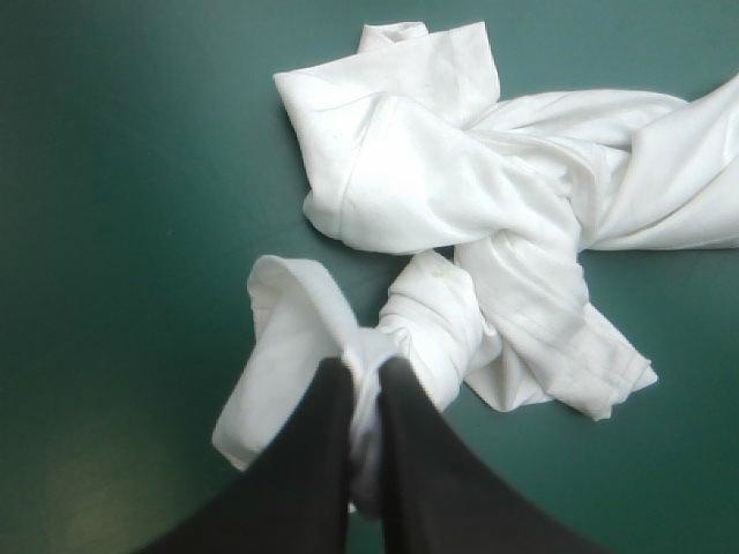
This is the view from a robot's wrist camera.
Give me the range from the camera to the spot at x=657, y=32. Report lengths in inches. 14.2
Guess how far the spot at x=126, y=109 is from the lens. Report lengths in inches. 12.9
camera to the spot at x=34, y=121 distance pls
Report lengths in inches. 12.7
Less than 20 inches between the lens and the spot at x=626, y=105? yes
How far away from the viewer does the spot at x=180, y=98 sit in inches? 13.0
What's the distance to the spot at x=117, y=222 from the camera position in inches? 12.5
